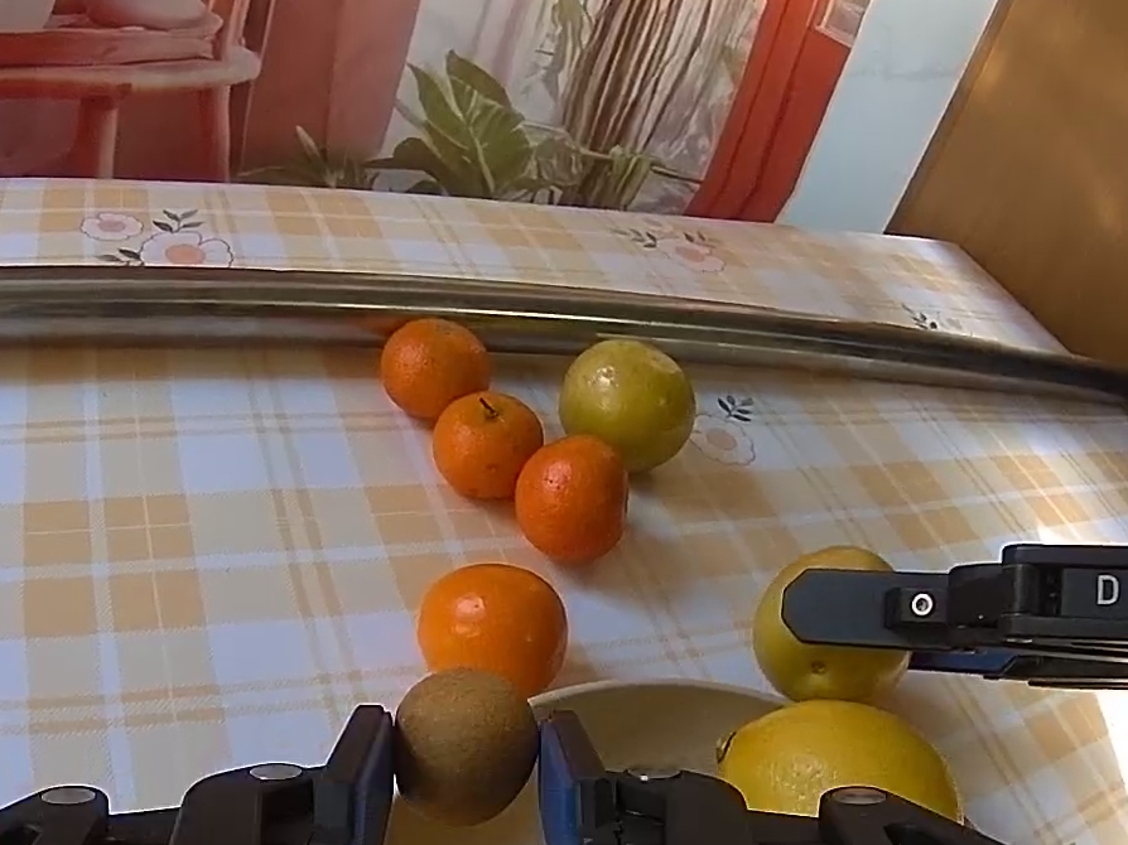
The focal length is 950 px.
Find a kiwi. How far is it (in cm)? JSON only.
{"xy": [466, 737], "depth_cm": 13.3}
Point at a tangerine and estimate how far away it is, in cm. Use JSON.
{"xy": [430, 361], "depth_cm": 30.7}
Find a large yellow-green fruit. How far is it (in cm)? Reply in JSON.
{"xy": [809, 748], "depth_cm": 19.5}
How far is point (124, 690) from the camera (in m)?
0.22
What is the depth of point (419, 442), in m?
0.32
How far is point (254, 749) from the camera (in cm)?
21.9
